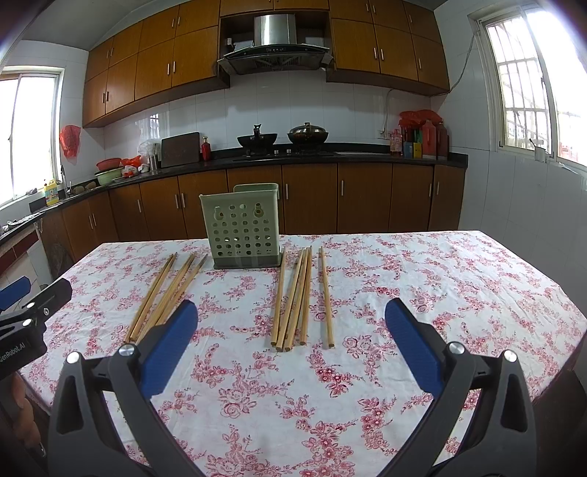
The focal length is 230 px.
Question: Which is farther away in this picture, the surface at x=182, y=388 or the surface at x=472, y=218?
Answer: the surface at x=472, y=218

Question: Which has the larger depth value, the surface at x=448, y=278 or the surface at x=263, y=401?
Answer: the surface at x=448, y=278

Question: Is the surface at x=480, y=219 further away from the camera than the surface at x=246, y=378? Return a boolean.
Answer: true

